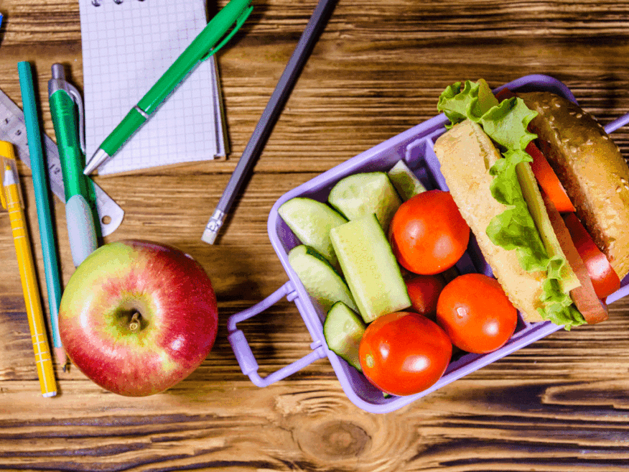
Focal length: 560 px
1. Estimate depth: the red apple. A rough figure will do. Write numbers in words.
Twenty-eight centimetres
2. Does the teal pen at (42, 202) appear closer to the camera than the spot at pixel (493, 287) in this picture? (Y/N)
N
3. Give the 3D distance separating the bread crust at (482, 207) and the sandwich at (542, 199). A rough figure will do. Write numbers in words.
Three centimetres
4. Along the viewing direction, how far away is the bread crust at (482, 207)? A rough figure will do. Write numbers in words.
Twenty-five centimetres
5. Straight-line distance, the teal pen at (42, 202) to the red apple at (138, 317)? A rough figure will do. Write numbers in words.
Ten centimetres
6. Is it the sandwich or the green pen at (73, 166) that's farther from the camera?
The green pen
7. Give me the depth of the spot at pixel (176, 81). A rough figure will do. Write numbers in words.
Thirty-two centimetres
